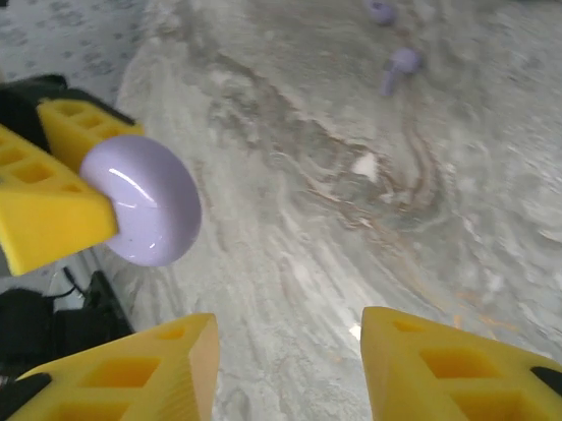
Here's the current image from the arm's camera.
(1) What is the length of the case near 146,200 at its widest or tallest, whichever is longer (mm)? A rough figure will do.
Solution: About 48 mm
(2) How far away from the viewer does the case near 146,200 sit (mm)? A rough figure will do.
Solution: About 128 mm
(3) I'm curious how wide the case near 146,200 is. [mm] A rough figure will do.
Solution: About 28 mm
